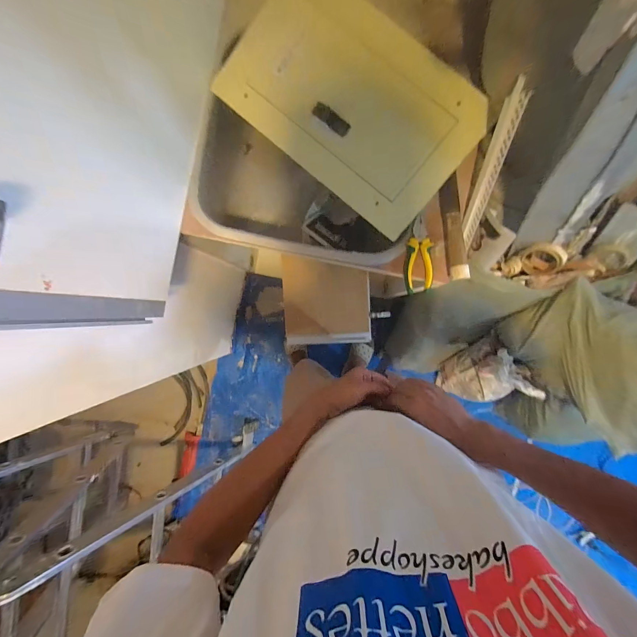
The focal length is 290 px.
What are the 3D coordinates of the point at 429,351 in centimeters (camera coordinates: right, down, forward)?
(43.0, 12.6, 111.3)

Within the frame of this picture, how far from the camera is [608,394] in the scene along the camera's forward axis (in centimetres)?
71.5

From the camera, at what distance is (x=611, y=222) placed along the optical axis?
2.406 feet

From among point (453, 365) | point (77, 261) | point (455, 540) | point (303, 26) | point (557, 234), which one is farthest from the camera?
point (453, 365)

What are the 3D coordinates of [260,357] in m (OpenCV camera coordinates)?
(-0.301, 0.201, 1.519)

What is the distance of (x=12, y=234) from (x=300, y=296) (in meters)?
0.83

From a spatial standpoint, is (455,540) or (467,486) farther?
(467,486)

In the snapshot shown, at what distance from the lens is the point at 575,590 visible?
0.22 metres

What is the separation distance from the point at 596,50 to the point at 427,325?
818 millimetres

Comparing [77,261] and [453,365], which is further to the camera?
[453,365]

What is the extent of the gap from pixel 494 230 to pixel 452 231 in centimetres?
15.2

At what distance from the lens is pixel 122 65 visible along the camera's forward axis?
42.3cm

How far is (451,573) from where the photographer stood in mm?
222

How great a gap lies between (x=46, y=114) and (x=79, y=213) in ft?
0.37

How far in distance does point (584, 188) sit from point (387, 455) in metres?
0.53

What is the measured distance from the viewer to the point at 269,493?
38.9cm

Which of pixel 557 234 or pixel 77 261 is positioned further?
pixel 557 234

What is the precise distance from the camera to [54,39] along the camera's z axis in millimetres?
342

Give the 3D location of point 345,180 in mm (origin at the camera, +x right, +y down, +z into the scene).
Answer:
(54, -280, 585)

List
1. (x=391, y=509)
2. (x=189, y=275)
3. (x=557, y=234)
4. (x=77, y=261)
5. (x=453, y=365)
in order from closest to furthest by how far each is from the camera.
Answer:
(x=391, y=509) → (x=77, y=261) → (x=557, y=234) → (x=189, y=275) → (x=453, y=365)

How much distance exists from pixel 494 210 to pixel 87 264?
31.04 inches

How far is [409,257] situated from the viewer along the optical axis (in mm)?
573

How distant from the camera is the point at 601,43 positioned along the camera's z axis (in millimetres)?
275
